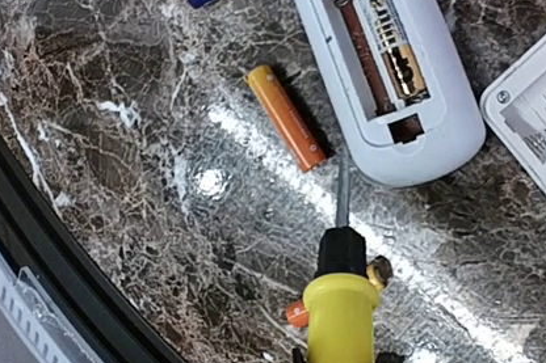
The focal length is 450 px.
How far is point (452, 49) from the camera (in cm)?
13.8
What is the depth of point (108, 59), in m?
0.198
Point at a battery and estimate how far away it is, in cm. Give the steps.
Position in the image: (264, 84)
Edge pixels: (255, 68), (315, 165)
Size in the image = √((315 − 255)² + (165 − 68)²) = 114 px
Actual size ≈ 4.2 cm
Distance = focal length × actual size / size in the image = 450 × 4.2 / 114 = 16.6 cm
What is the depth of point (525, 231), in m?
0.147
